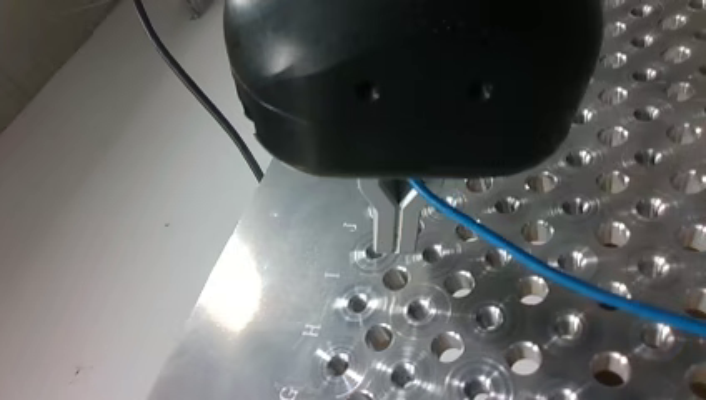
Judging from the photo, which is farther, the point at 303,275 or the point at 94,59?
the point at 94,59

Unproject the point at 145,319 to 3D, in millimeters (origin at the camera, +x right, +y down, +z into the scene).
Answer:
(-450, 218, 1073)

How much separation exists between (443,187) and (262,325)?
77mm

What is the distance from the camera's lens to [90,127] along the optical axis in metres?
1.718

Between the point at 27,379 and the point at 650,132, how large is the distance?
4.115 feet

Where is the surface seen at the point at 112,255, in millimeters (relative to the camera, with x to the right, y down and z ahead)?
(-603, 98, 1243)

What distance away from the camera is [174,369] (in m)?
0.165

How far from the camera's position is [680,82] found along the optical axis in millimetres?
172

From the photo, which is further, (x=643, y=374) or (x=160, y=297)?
(x=160, y=297)

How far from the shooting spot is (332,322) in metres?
0.157

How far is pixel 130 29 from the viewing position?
2.186 meters

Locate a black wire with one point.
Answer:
(192, 84)

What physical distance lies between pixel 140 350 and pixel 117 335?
8.6 centimetres

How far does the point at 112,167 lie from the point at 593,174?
62.14 inches

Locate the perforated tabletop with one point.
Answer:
(285, 250)

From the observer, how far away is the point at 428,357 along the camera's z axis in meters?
0.140

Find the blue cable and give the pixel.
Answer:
(531,260)

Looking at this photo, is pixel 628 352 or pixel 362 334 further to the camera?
pixel 362 334

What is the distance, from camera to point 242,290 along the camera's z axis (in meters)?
0.177

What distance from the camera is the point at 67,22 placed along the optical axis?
2221mm
